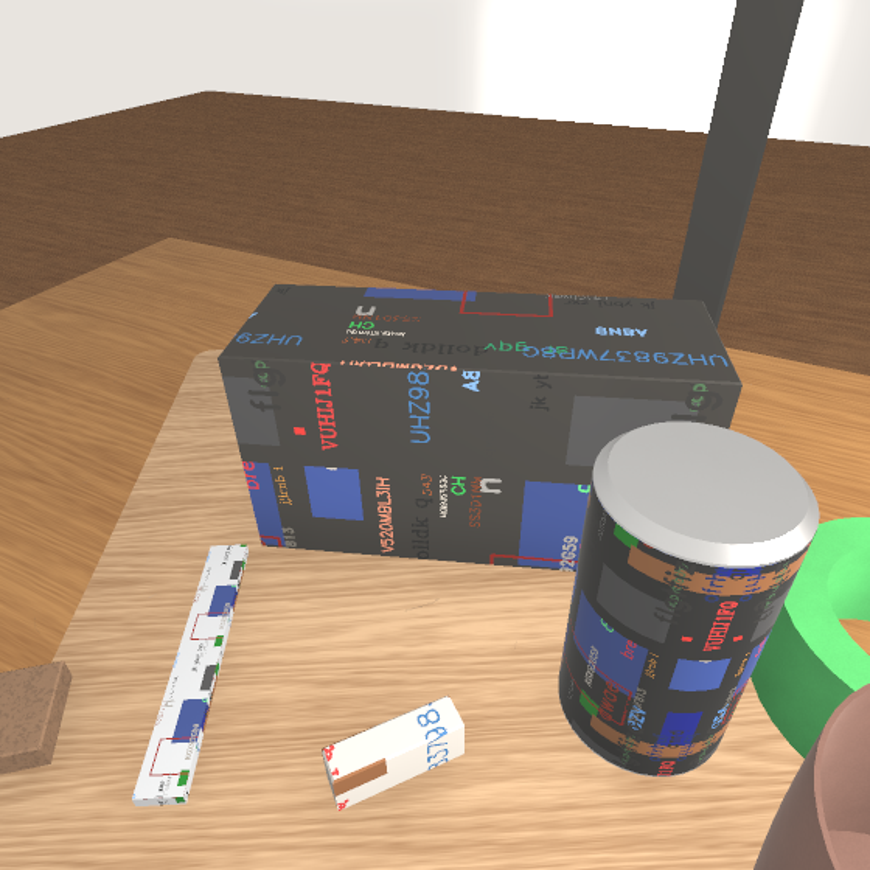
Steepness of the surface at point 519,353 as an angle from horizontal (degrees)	0
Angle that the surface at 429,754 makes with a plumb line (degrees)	0
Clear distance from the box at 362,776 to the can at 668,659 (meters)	0.043
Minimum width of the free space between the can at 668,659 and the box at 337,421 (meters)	0.035
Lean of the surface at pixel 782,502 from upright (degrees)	90
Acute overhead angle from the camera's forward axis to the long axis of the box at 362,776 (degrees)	66
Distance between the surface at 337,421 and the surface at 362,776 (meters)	0.141
